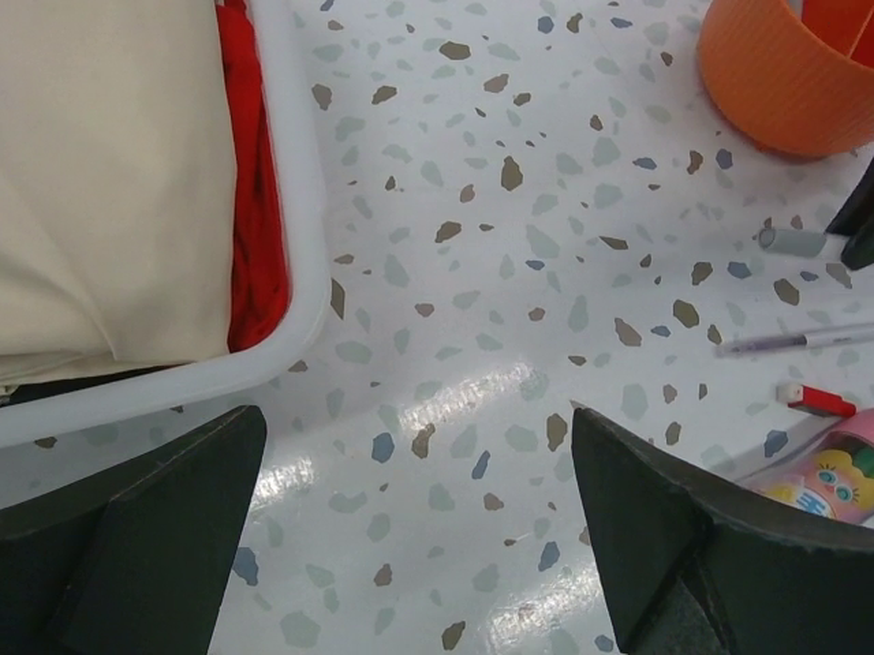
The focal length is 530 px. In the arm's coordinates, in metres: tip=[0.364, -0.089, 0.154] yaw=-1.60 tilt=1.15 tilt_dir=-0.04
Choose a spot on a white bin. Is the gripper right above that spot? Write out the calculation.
White bin: at (201, 381)
Spot straight below the gripper: (413, 460)
Error right in the picture ~ -0.077 m
Error up in the picture ~ 0.019 m
Picture right, in the arm's axes = (cos(yaw), sin(yaw)) = (cos(-1.60), sin(-1.60)) = (-0.029, -1.000)
Picture up, in the arm's axes = (-sin(yaw), cos(yaw)) = (1.000, -0.029)
Move = error right * picture right + error up * picture up = -0.077 * (-0.029, -1.000) + 0.019 * (1.000, -0.029) = (0.021, 0.076) m
Target = tip + move = (0.364, -0.089) + (0.021, 0.076) = (0.385, -0.013) m
Length of the move = sqrt(0.021**2 + 0.076**2) = 0.079 m
Lined up (within 0.02 m)? 0.079 >= 0.02, so no
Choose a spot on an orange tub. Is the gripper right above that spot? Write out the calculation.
Orange tub: at (787, 89)
Spot straight below the gripper: (413, 460)
Error right in the picture ~ 0.211 m
Error up in the picture ~ 0.207 m
Picture right, in the arm's axes = (cos(yaw), sin(yaw)) = (cos(-1.60), sin(-1.60)) = (-0.029, -1.000)
Picture up, in the arm's axes = (-sin(yaw), cos(yaw)) = (1.000, -0.029)
Move = error right * picture right + error up * picture up = 0.211 * (-0.029, -1.000) + 0.207 * (1.000, -0.029) = (0.201, -0.217) m
Target = tip + move = (0.364, -0.089) + (0.201, -0.217) = (0.565, -0.306) m
Length of the move = sqrt(0.201**2 + (-0.217)**2) = 0.296 m
Lined up (within 0.02 m)? 0.296 >= 0.02, so no
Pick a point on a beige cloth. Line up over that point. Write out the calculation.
Beige cloth: at (119, 167)
Spot straight below the gripper: (413, 460)
Error right in the picture ~ -0.104 m
Error up in the picture ~ 0.087 m
Picture right, in the arm's axes = (cos(yaw), sin(yaw)) = (cos(-1.60), sin(-1.60)) = (-0.029, -1.000)
Picture up, in the arm's axes = (-sin(yaw), cos(yaw)) = (1.000, -0.029)
Move = error right * picture right + error up * picture up = -0.104 * (-0.029, -1.000) + 0.087 * (1.000, -0.029) = (0.090, 0.101) m
Target = tip + move = (0.364, -0.089) + (0.090, 0.101) = (0.454, 0.012) m
Length of the move = sqrt(0.090**2 + 0.101**2) = 0.135 m
Lined up before the move (within 0.02 m)? 0.135 >= 0.02, so no
